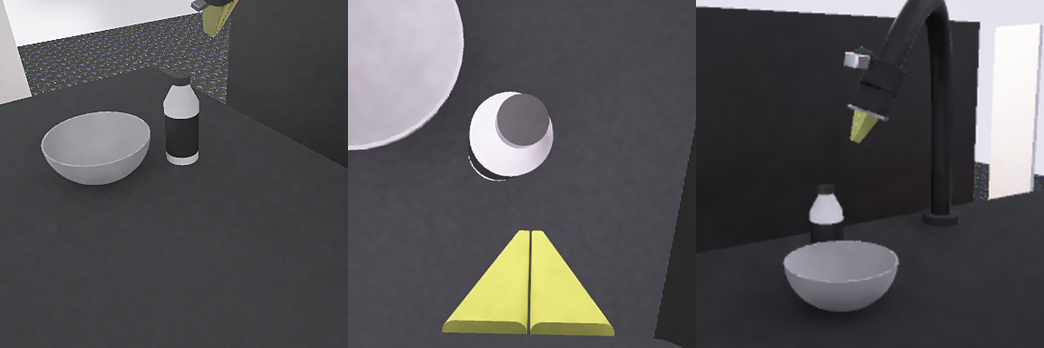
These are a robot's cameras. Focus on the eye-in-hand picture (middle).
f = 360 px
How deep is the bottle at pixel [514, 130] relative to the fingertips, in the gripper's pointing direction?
0.09 m

